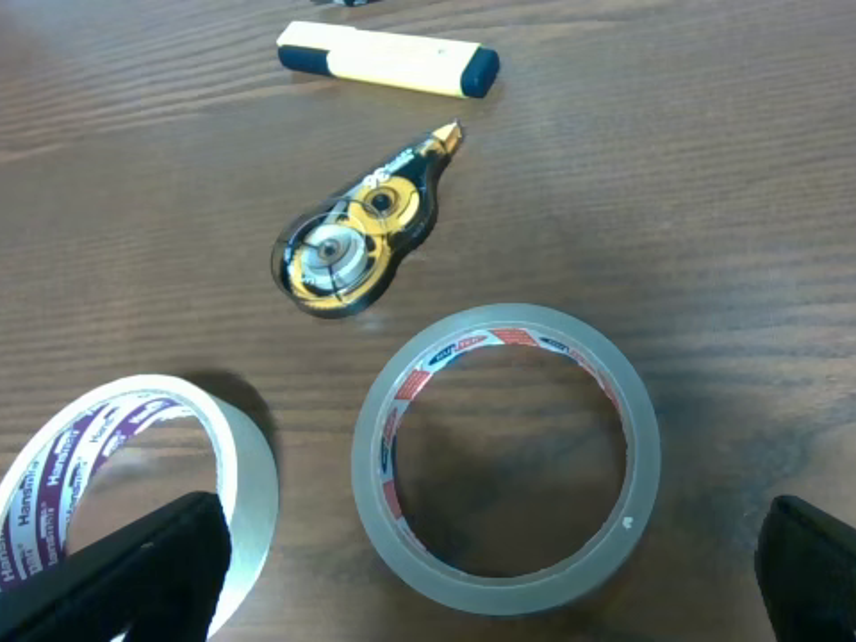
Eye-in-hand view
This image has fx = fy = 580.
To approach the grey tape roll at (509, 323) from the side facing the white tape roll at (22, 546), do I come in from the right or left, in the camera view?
left
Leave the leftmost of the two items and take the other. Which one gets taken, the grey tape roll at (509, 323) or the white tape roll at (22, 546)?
the grey tape roll
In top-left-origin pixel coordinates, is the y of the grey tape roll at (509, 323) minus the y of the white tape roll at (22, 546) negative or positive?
negative
